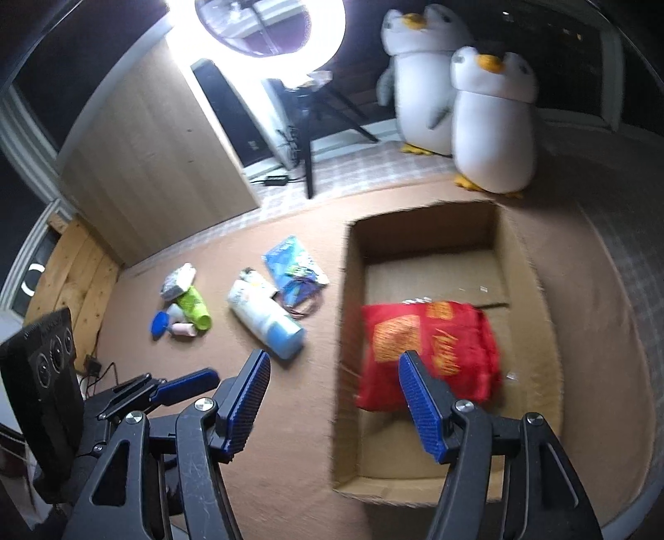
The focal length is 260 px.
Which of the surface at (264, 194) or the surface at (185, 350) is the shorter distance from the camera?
surface at (185, 350)

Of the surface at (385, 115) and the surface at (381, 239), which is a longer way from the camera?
surface at (385, 115)

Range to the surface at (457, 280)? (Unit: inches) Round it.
10

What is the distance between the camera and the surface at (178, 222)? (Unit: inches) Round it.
20

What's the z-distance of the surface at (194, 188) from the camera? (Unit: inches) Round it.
17

